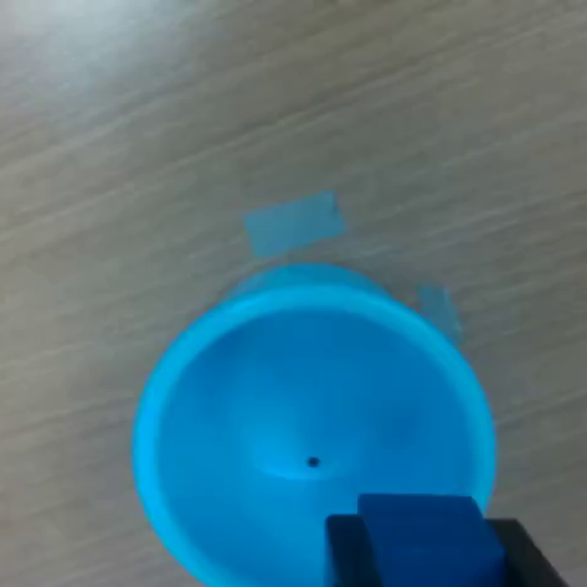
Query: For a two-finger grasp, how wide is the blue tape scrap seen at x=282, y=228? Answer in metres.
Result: roughly 0.017 m
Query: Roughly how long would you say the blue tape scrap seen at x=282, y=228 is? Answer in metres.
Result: Roughly 0.033 m.
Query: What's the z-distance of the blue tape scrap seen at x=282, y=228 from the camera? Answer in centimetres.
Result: Depth: 26.9 cm.
